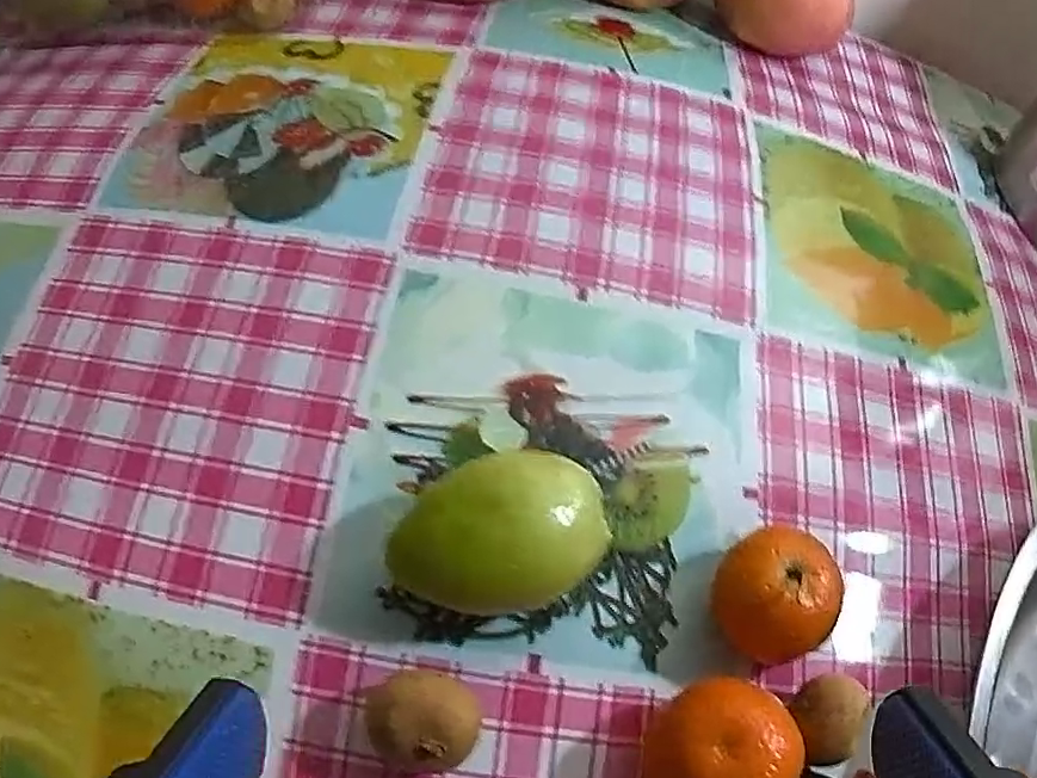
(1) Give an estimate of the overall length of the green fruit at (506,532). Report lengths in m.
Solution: 0.054 meters
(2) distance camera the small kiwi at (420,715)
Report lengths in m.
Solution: 0.158 meters
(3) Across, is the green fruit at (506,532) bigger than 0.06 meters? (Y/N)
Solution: N
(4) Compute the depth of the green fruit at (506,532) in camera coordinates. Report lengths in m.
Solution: 0.168 meters
